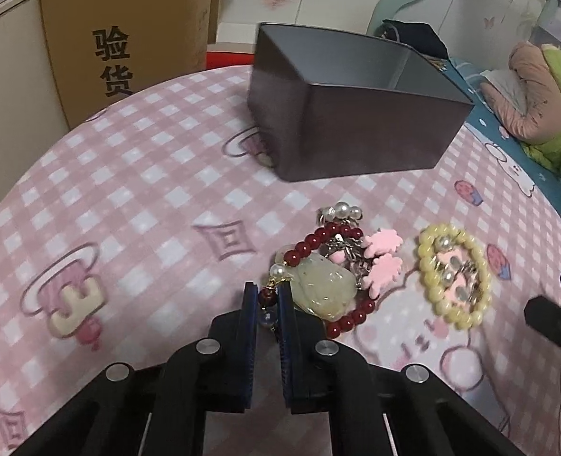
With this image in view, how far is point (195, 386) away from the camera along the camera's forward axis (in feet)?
0.199

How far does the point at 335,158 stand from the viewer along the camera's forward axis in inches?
6.79

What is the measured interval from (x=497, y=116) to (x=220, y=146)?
151.3 cm

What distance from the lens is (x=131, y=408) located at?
0.054 metres

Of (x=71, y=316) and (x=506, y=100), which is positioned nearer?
(x=71, y=316)

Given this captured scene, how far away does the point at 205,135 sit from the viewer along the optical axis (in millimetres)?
190

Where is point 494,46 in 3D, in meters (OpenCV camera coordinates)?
(1.371, -1.119, 1.206)

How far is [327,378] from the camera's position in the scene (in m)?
0.070

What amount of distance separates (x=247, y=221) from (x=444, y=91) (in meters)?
0.184

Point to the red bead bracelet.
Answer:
(318, 239)

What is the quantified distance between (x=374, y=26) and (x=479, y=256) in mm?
1506

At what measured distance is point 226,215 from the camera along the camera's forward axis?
157mm

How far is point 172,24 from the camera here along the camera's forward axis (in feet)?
1.841

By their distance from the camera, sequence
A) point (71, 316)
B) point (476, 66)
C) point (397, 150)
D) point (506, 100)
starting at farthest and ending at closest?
point (476, 66) > point (506, 100) > point (397, 150) > point (71, 316)

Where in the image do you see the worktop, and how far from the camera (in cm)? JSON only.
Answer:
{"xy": [135, 203], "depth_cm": 15.0}

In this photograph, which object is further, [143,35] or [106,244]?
[143,35]

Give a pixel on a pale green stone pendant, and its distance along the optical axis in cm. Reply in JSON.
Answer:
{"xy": [323, 291], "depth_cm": 13.3}

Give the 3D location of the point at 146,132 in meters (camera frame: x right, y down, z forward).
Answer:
(-0.094, -0.067, 0.183)

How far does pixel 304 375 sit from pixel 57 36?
3.042ft

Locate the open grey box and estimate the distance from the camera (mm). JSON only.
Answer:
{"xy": [354, 122], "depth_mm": 151}

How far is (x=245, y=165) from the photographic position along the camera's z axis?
0.593ft
